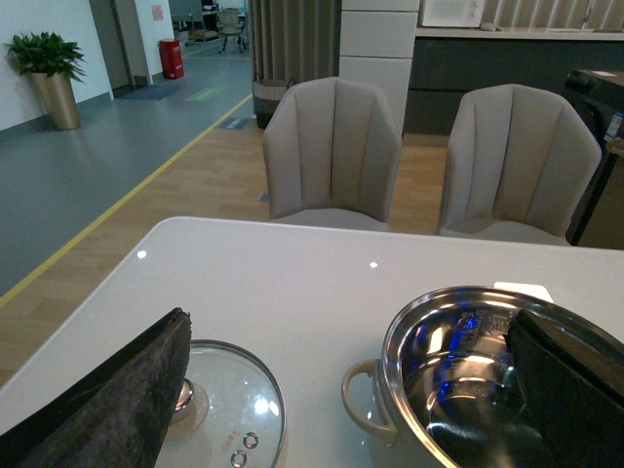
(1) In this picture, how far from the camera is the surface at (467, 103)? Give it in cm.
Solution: About 131 cm.
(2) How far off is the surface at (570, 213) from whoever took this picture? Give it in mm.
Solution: About 1362 mm.
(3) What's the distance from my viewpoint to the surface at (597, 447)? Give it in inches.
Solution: About 3 in.
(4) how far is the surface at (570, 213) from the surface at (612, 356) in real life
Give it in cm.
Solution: About 120 cm.
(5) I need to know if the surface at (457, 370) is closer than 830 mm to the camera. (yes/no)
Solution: Yes.
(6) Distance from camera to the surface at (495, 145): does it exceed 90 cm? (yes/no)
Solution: Yes.
